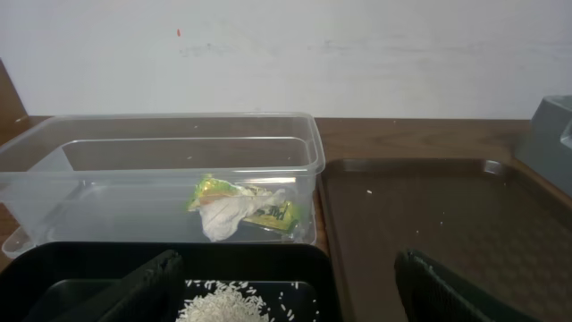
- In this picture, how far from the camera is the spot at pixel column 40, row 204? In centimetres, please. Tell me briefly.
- Around 27.6 centimetres.
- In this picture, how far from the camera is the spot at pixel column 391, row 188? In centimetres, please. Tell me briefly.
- Around 39.9 centimetres.
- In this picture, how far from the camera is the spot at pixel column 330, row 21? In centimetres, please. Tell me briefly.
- Around 51.8 centimetres.
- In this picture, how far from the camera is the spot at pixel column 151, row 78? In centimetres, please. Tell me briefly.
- Around 57.4 centimetres.
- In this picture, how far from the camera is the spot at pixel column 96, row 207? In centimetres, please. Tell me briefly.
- Around 28.6 centimetres.
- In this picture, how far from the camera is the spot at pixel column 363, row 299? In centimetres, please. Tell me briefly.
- Around 26.0 centimetres.
